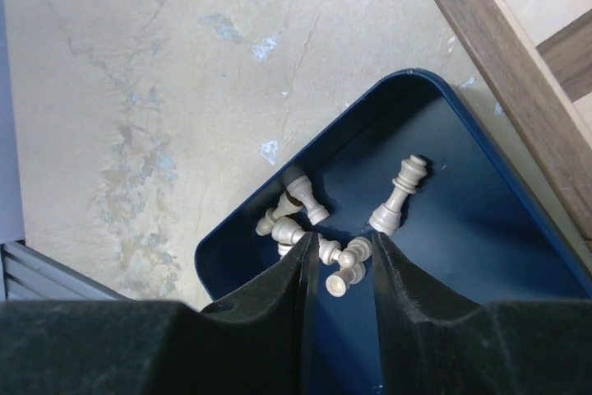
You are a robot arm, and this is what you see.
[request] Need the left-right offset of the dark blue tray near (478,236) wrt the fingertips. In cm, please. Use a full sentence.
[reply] The lateral shift required before the jaws line up with the dark blue tray is 7.6 cm right.
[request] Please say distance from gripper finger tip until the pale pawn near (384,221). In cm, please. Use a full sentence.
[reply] Measured at the fingertips, my distance to the pale pawn near (384,221) is 6.4 cm.
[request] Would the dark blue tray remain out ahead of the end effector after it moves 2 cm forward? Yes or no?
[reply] Yes.
